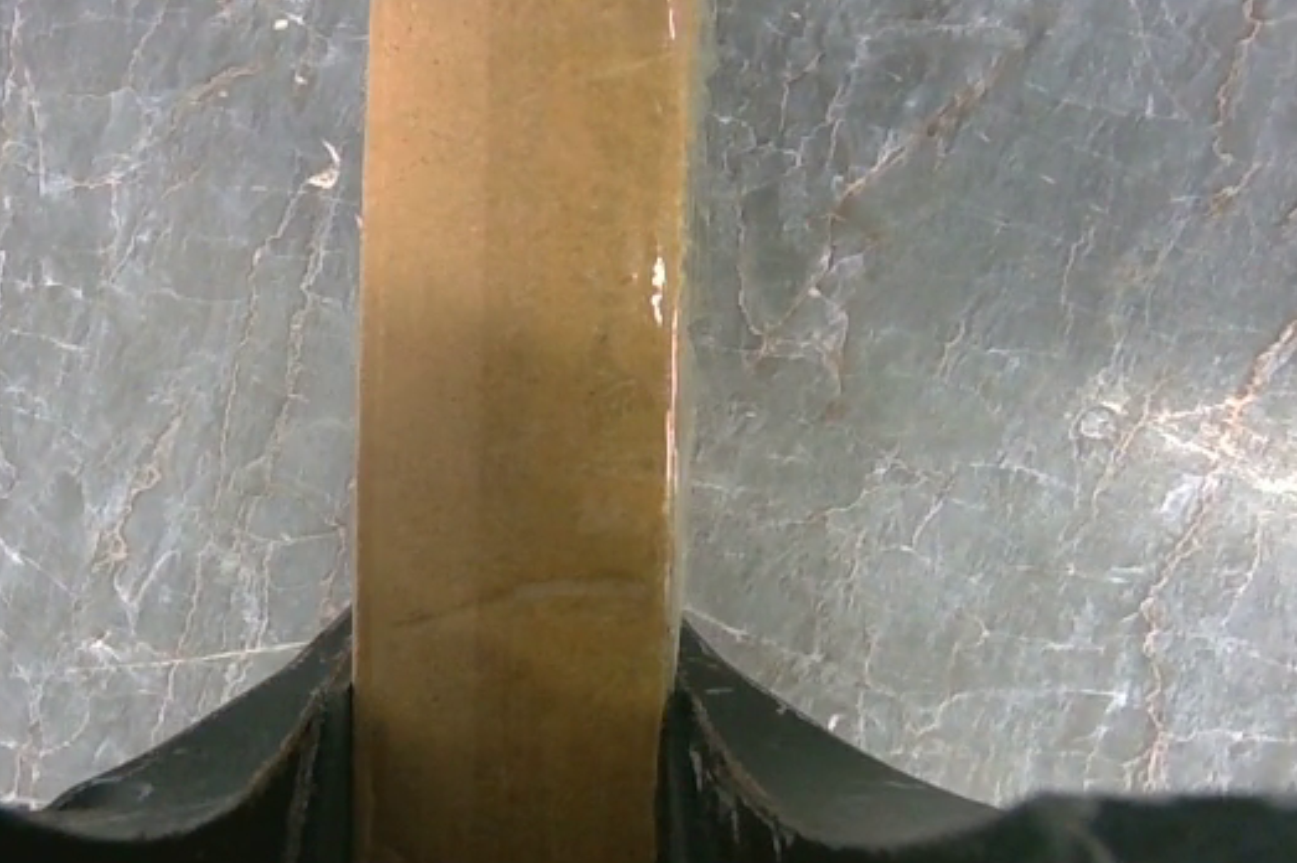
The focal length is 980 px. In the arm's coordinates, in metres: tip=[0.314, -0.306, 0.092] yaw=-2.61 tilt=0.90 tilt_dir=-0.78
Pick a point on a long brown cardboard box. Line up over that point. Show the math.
Long brown cardboard box: pixel (534, 55)
Where the gripper would land: (622, 565)
Gap right in the image ~ 0.020 m (as if seen from straight overhead; perspective puts the point's pixel left of the landing spot)
Gap up in the image ~ 0.062 m
Image right, in the arm's axes = (cos(yaw), sin(yaw)) = (cos(-2.61), sin(-2.61)) = (-0.862, -0.507)
Image up, in the arm's axes = (-sin(yaw), cos(yaw)) = (0.507, -0.862)
Move = gap right * image right + gap up * image up = 0.020 * (-0.862, -0.507) + 0.062 * (0.507, -0.862) = (0.014, -0.064) m
New position = tip + move = (0.314, -0.306) + (0.014, -0.064) = (0.328, -0.370) m
Distance to move = sqrt(0.014**2 + (-0.064)**2) = 0.066 m
Lined up to begin with (within 0.02 m)? 0.066 >= 0.02, so no
